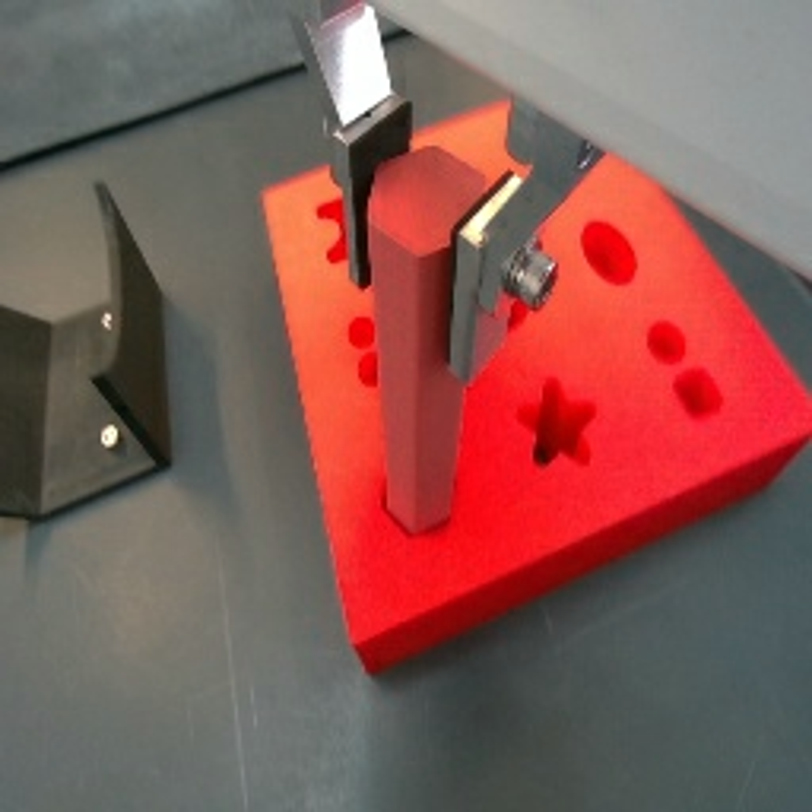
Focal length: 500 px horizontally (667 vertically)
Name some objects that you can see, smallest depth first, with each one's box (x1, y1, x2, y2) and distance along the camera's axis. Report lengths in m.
- red block with holes: [263, 108, 812, 672]; 0.234 m
- black bracket: [0, 184, 171, 520]; 0.318 m

